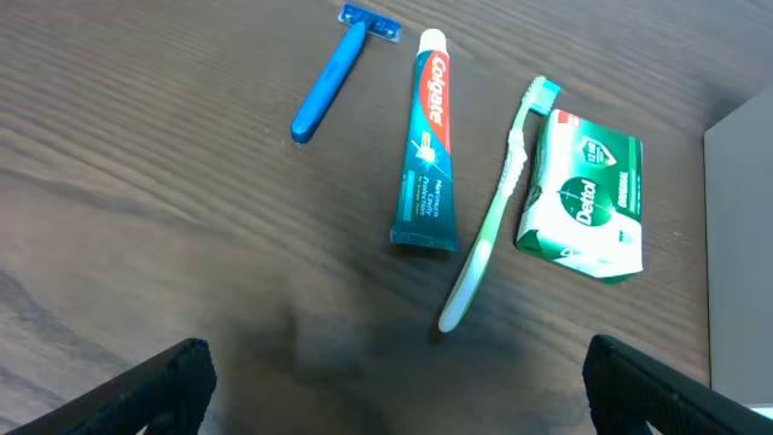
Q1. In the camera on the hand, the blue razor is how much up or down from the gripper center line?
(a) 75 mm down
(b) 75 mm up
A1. b

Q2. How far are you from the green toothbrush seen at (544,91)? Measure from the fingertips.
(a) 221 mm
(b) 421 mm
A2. a

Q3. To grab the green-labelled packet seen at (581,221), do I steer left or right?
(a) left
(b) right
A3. b

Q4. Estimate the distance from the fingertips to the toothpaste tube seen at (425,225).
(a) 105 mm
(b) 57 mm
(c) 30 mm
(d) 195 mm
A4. a

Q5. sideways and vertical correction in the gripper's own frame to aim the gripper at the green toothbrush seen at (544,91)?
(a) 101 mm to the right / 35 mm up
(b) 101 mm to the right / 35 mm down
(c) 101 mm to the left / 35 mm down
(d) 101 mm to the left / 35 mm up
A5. a

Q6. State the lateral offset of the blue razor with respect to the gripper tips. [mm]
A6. 14 mm to the left

